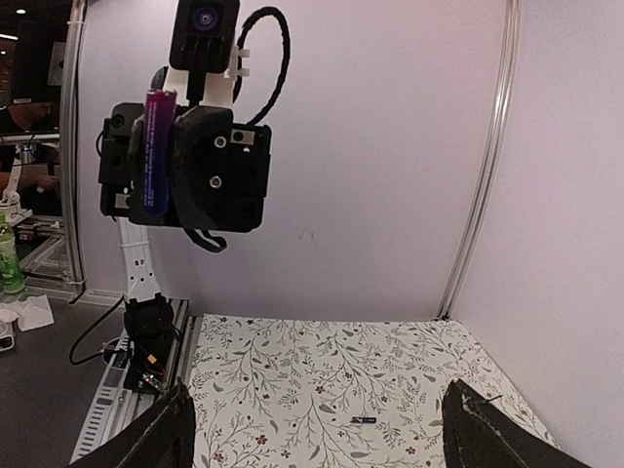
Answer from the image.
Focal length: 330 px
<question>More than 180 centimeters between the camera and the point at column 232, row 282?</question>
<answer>No</answer>
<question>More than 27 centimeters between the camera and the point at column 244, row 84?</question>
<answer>Yes</answer>
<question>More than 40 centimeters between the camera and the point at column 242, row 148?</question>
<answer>No</answer>
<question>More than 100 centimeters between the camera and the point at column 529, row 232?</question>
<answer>No</answer>
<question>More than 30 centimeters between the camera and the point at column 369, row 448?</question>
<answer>Yes</answer>
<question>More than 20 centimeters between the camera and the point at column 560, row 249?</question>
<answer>Yes</answer>
